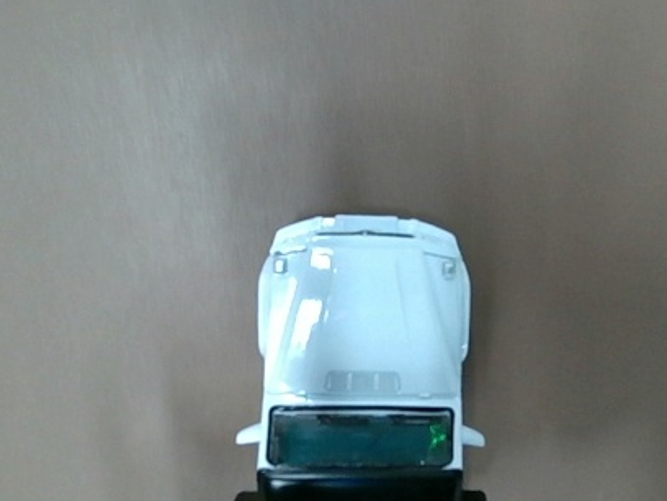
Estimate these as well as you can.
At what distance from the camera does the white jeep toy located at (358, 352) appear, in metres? 0.14 metres
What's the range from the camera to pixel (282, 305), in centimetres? 15 centimetres
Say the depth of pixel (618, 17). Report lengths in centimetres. 17 centimetres
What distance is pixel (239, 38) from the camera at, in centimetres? 17 centimetres
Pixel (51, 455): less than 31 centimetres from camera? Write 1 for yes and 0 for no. 1
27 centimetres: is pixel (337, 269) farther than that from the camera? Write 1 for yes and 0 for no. 0
